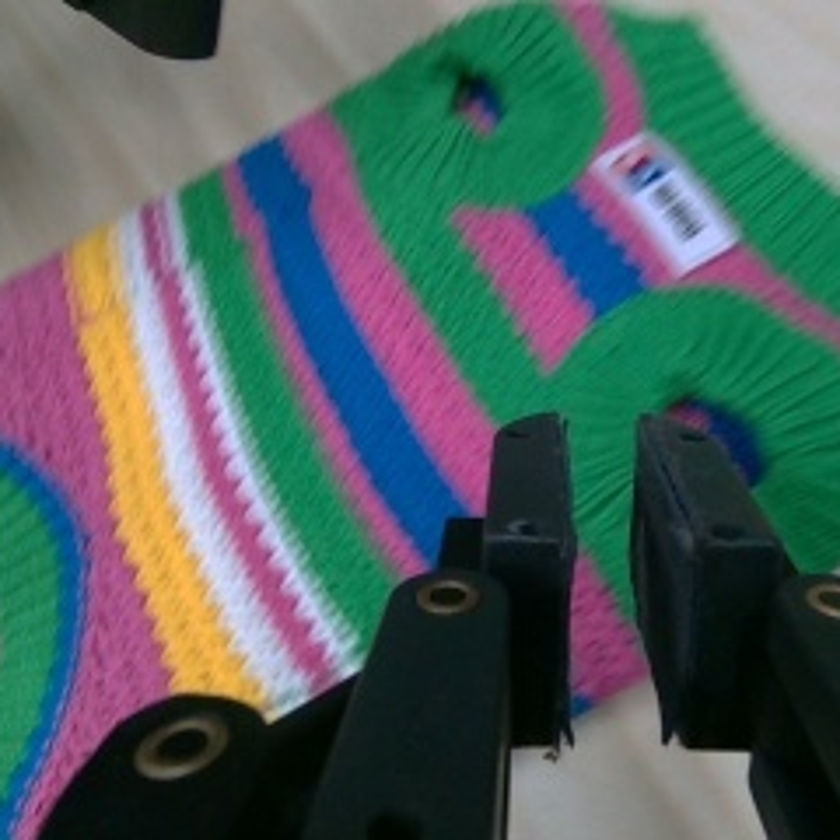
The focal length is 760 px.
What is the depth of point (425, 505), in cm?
15.7
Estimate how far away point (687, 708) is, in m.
0.07
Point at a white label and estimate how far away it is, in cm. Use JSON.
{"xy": [642, 169], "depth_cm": 17.7}
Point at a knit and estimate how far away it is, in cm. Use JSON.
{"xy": [120, 491], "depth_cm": 17.2}
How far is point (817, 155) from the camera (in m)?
0.17
